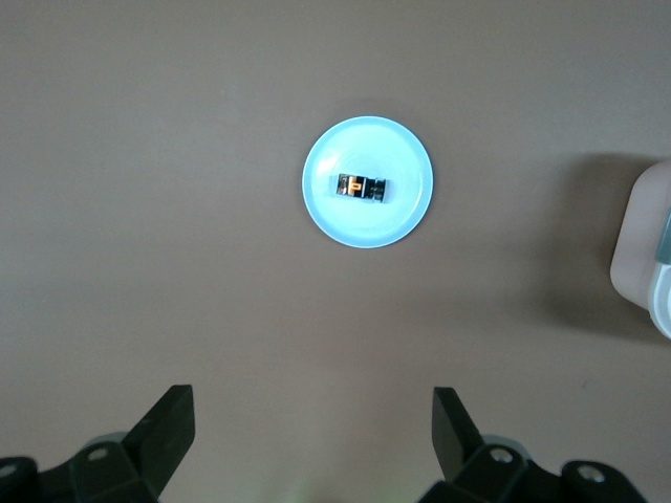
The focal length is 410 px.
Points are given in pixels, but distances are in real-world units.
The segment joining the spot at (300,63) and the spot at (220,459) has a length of 65 cm.
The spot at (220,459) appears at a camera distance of 69 cm.
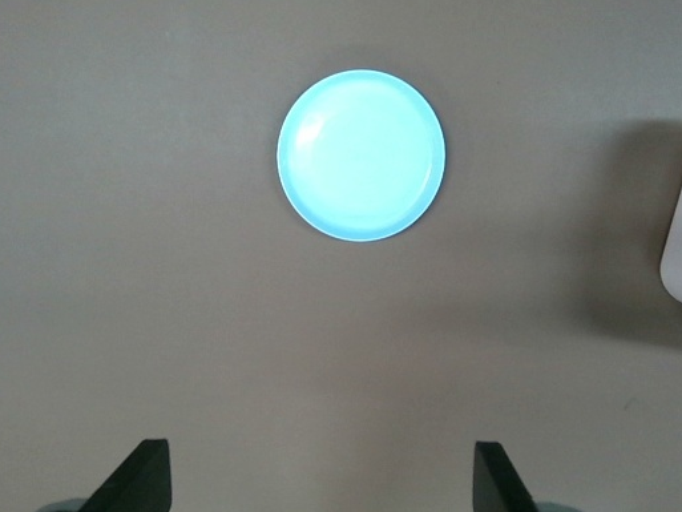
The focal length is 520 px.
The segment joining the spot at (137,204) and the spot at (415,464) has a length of 47 cm.
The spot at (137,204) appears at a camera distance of 61 cm.
